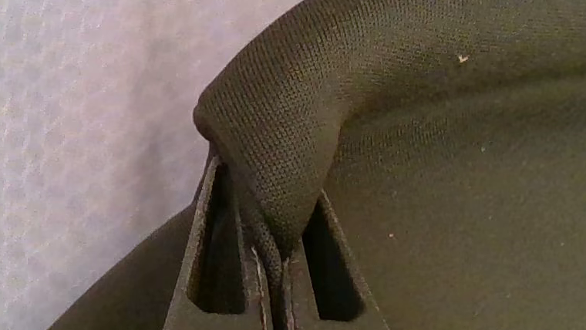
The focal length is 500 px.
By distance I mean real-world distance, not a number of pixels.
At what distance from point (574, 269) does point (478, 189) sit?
0.041 m

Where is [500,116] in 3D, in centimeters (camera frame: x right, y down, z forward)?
(6.5, -1.5, 17.1)

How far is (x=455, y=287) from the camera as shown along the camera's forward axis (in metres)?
0.170

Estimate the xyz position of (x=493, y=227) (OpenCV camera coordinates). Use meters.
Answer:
(0.064, 0.020, 0.175)

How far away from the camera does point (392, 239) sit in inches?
6.48

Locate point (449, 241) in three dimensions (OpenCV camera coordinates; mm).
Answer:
(49, 25, 171)

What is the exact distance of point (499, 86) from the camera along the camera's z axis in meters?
0.163

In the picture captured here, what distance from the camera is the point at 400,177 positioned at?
167mm

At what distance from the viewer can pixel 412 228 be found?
168 millimetres

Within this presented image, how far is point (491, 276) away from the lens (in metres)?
0.174

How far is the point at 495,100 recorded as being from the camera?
168 millimetres

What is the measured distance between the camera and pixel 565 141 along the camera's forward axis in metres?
0.179

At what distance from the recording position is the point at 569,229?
17.9cm
